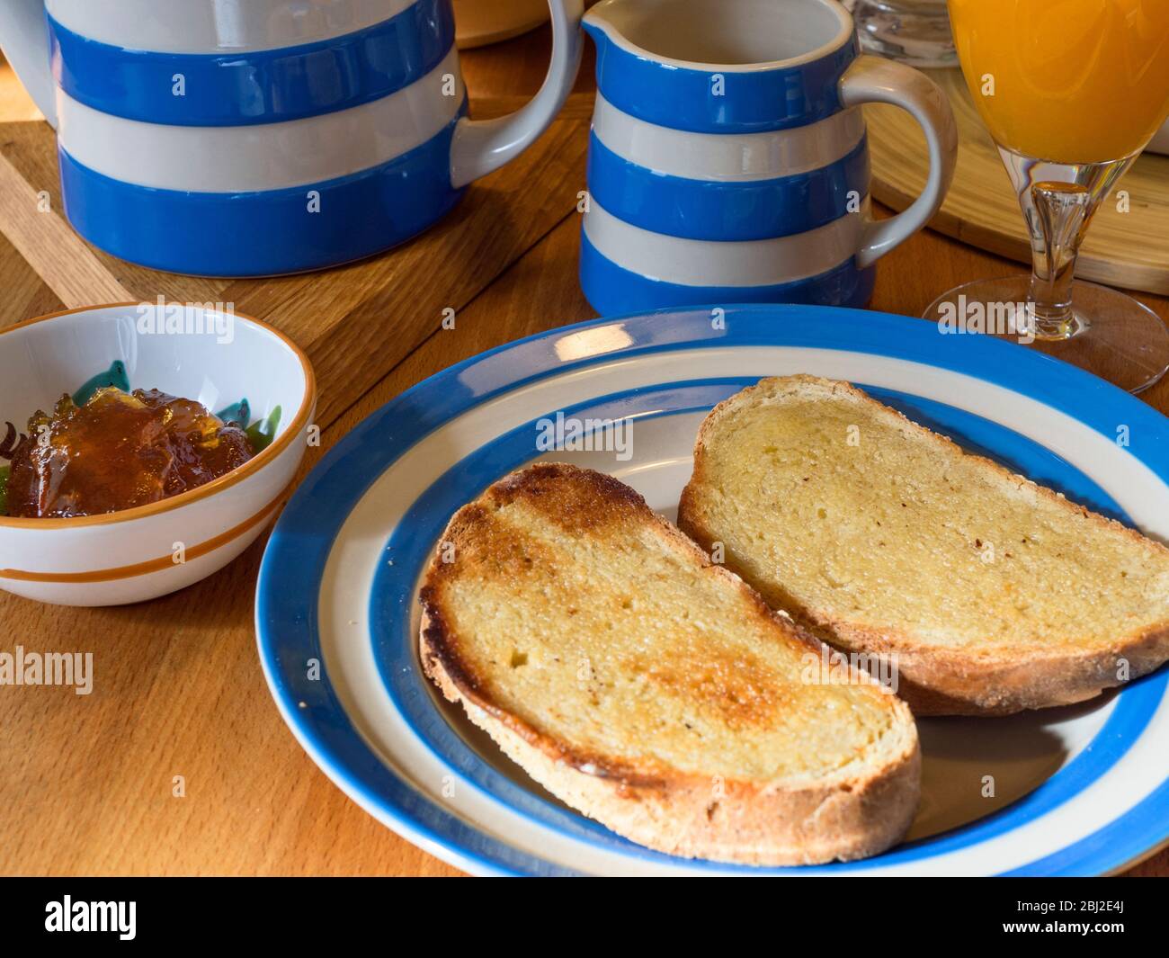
In the depth comparison of the milk jug handle at <938, 141> and pixel <547, 240>, the closer one is the milk jug handle at <938, 141>.
In the depth comparison of the glass stem and the slice of buttered toast at <655, 681>, the closer one is the slice of buttered toast.
The z-distance from the camera to pixel <346, 130> is 54.4cm.
The distance between the lens and pixel <139, 211> is 55.4cm.
The photo places pixel <1120, 482> at a depth of 49.8cm.
The Euclidean distance from the slice of buttered toast at <655, 681> to the glass stem at <1056, 255> measures 21.6cm.
